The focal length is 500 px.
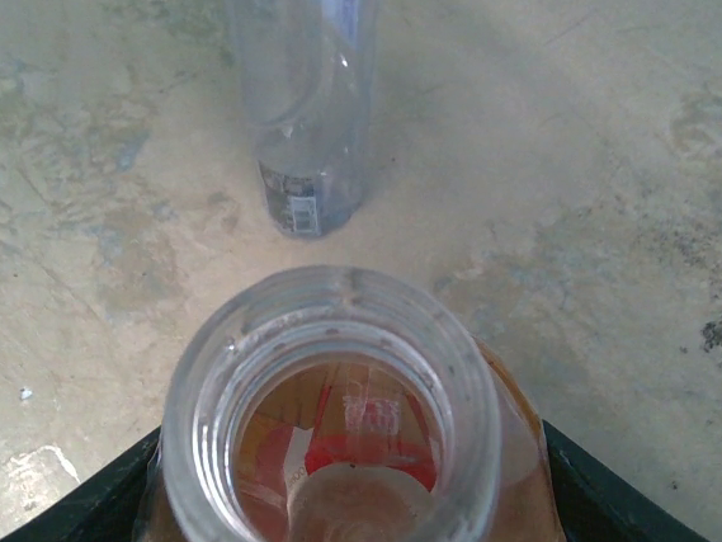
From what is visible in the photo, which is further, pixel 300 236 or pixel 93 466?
pixel 300 236

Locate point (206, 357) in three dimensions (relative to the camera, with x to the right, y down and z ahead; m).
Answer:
(-0.026, 0.015, 0.083)

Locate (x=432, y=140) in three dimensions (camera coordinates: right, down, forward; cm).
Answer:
(4.3, -7.9, 30.5)

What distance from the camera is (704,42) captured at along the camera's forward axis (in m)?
0.363

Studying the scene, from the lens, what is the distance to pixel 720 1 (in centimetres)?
38.8

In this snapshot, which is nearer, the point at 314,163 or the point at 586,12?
the point at 314,163

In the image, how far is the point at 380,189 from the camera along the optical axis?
285 mm

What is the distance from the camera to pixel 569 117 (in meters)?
0.319

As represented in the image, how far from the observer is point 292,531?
0.085 metres

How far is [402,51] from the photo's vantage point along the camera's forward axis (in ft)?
1.141

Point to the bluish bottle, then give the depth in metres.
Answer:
[301, 102], 0.188 metres

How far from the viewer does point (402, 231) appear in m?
0.270

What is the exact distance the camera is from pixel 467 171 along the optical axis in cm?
29.3

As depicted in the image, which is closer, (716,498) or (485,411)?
(485,411)

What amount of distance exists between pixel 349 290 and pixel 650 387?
0.203m

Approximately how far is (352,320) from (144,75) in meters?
0.311

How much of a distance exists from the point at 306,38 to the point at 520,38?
248 mm
